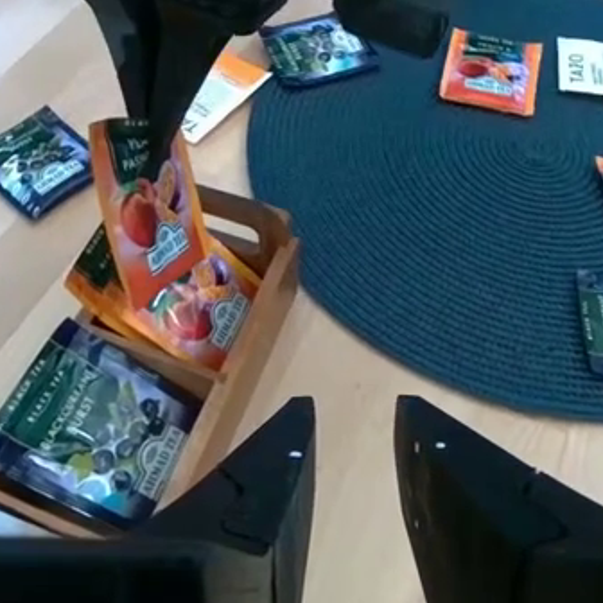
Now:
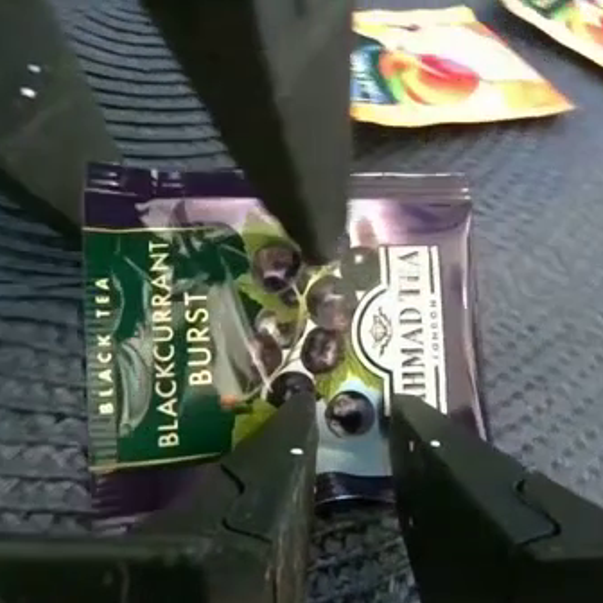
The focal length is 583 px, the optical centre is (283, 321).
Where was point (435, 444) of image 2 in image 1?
on the gripper
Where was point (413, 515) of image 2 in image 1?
on the gripper
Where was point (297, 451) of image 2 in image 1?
on the gripper
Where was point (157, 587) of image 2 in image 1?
on the gripper
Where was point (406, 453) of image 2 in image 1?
on the gripper
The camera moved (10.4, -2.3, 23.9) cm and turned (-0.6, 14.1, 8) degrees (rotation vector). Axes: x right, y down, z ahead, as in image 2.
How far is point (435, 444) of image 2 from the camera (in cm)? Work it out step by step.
Same point in image 1: it moves with the camera, so can't triangulate
Estimated depth ≈ 8.2 cm
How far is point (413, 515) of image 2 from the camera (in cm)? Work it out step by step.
Same point in image 1: it moves with the camera, so can't triangulate
Estimated depth ≈ 8.4 cm
